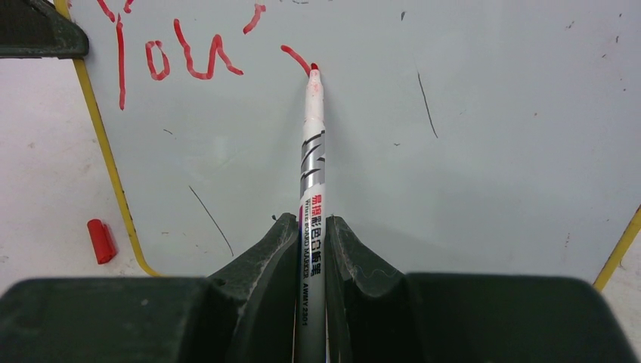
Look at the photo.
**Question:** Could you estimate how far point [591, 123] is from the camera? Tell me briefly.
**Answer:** Depth: 14.9 centimeters.

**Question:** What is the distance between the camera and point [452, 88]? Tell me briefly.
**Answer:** Somewhere near 14.9 centimeters.

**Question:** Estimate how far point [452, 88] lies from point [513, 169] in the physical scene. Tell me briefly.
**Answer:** They're about 5.4 centimeters apart.

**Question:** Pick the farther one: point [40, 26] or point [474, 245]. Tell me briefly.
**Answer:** Point [474, 245], it's more distant.

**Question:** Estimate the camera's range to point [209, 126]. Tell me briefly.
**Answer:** Close to 17.4 centimeters.

